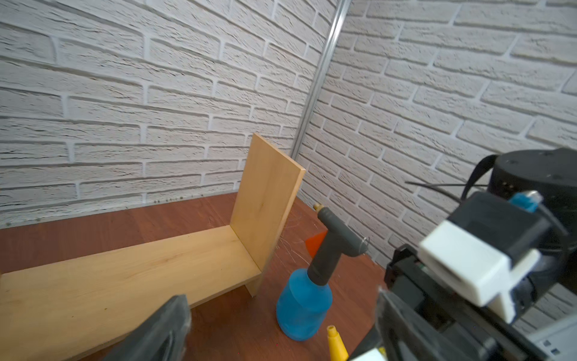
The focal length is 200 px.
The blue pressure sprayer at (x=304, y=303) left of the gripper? no
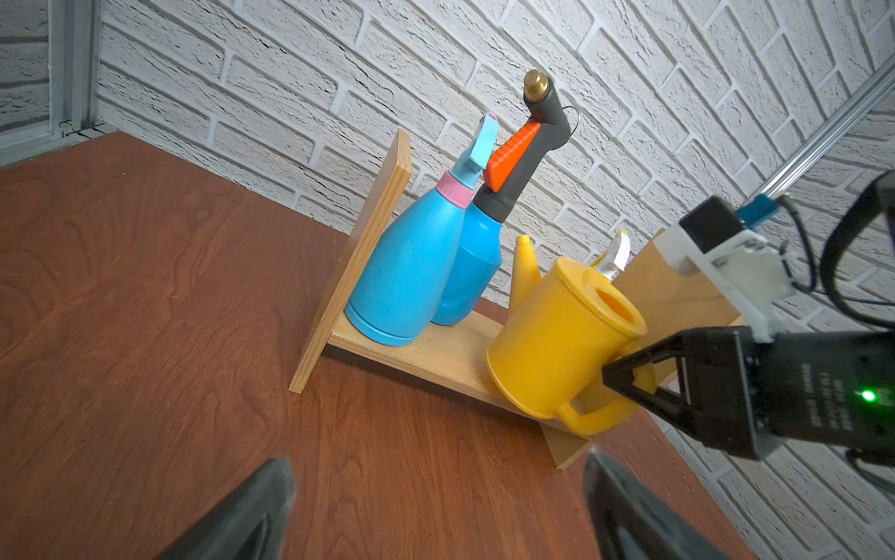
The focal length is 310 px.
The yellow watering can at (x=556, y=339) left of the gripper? no
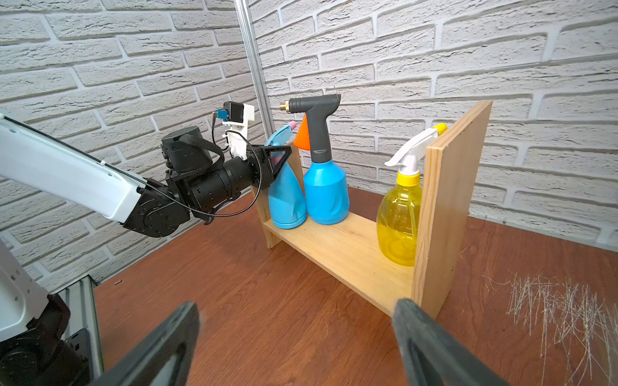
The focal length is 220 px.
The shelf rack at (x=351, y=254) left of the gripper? no
